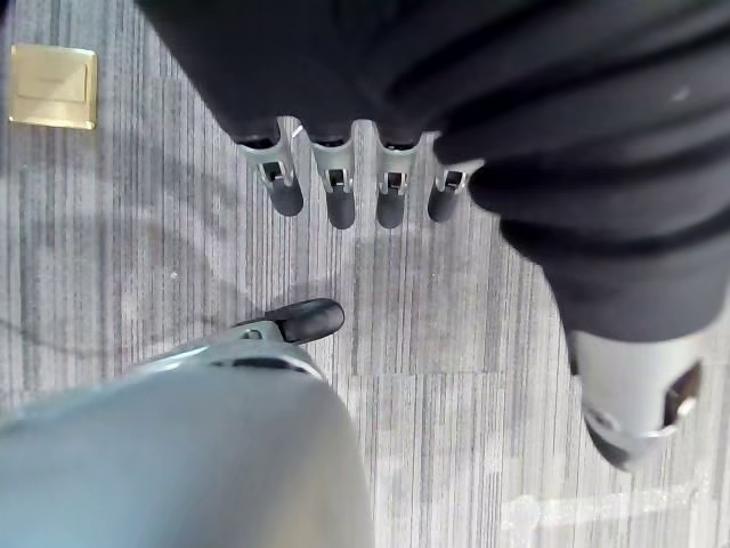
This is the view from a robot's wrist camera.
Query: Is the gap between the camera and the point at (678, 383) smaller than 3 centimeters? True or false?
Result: false
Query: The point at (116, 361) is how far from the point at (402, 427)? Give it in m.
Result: ~0.478 meters
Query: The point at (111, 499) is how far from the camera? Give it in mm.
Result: ~101 millimeters
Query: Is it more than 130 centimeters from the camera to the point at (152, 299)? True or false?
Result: false
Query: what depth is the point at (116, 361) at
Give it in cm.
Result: ~55.7 centimeters
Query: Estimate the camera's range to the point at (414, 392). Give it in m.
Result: ~0.633 meters
